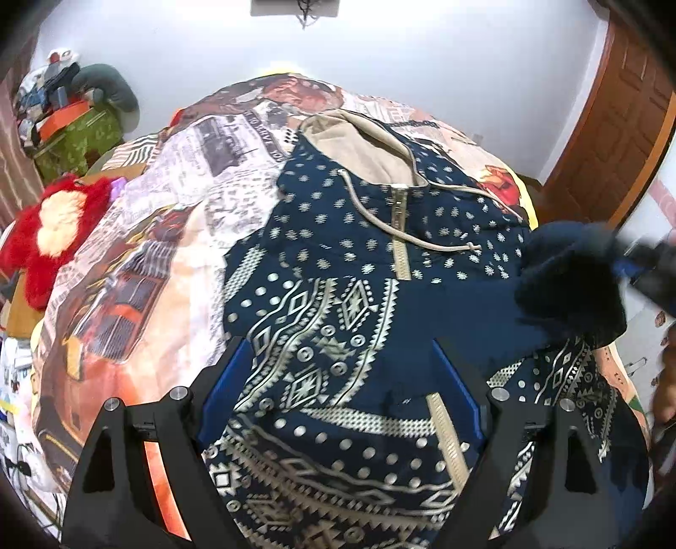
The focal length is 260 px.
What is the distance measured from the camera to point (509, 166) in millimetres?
1640

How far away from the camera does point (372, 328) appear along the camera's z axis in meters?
0.24

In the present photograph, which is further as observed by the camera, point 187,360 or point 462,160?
point 462,160

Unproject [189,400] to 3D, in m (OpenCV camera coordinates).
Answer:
(-0.048, 0.041, 0.066)

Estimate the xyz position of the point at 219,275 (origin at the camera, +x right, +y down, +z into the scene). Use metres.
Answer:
(-0.144, 0.003, 0.292)

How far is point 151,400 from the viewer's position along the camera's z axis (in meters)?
0.18

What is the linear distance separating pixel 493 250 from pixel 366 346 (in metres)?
0.21

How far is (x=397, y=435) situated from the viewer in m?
0.17

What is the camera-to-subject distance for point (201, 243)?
296 millimetres

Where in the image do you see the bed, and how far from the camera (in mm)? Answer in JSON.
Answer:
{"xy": [139, 236], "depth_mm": 271}

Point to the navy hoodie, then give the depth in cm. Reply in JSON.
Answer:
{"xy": [338, 261], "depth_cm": 27.4}

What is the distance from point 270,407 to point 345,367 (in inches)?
2.94

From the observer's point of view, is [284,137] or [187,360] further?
[284,137]

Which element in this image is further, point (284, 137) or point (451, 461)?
point (284, 137)

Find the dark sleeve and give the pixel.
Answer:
(570, 287)

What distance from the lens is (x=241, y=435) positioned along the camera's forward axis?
180 mm

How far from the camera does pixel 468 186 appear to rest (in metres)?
0.30

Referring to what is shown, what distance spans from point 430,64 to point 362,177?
1.35m

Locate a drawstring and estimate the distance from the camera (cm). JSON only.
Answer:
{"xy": [405, 236], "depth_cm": 28.2}

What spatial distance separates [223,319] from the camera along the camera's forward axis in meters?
0.23

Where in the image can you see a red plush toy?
[54, 236]

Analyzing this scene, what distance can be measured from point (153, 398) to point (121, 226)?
0.820ft
